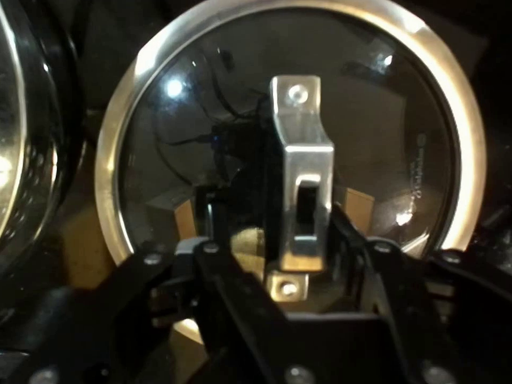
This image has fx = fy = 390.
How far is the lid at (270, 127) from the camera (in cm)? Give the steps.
Real span ≈ 17.0 cm
Edges: (102, 131), (480, 124)
Span in pixels = sqrt((480 - 102)^2 + (131 - 124)^2) = 378 px
Depth = focal length * real span / span in pixels = 390 * 17.0 / 378 = 17.5 cm
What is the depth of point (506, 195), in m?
0.208
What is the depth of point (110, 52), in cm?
18.9
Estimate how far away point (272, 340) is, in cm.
7.8
